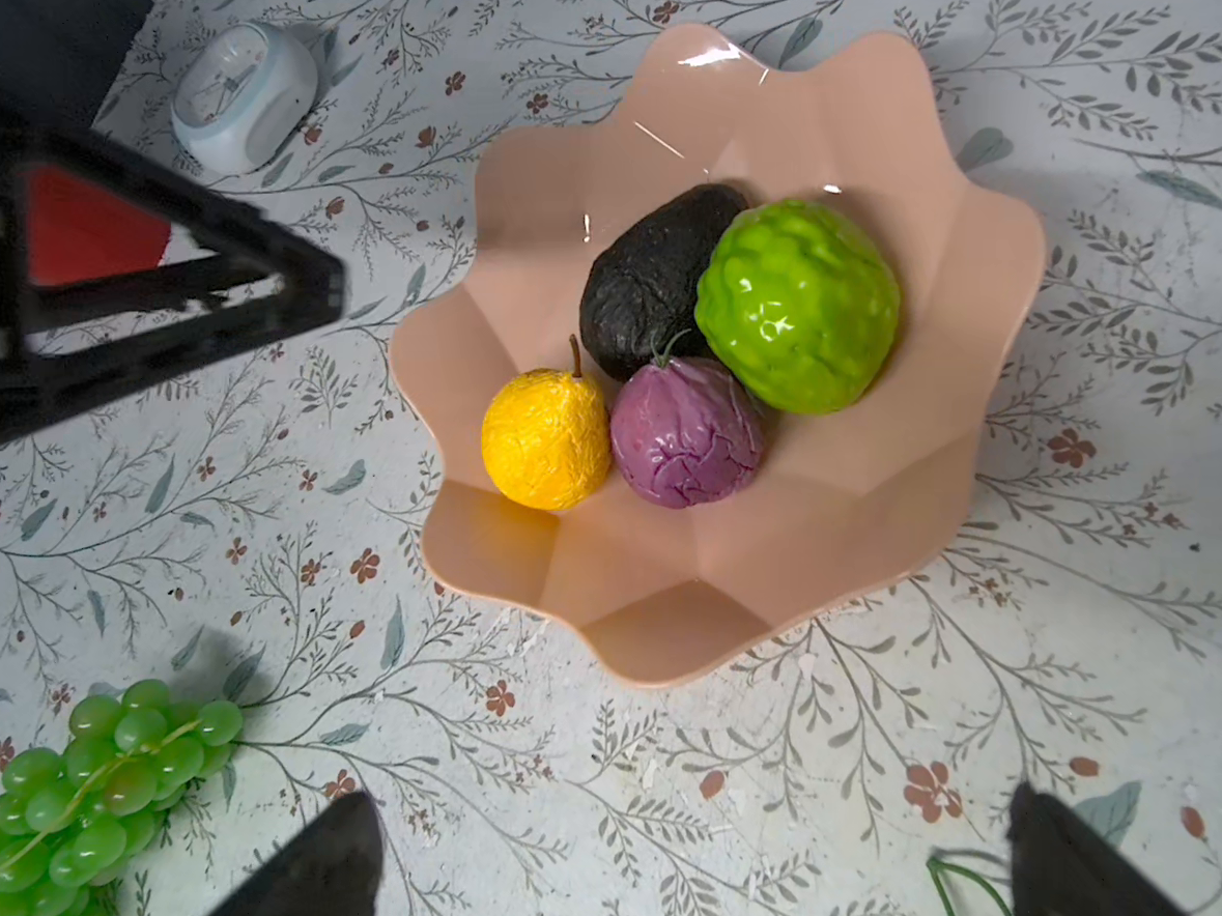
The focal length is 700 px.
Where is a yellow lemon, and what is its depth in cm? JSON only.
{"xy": [544, 435], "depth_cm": 25.9}
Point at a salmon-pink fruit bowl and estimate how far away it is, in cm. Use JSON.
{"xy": [669, 587], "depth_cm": 25.8}
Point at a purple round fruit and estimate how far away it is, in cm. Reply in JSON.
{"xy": [683, 413], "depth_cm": 25.5}
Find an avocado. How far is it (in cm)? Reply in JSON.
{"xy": [648, 272], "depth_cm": 28.1}
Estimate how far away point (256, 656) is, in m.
0.358
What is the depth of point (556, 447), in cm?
26.0
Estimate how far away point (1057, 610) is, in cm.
24.5
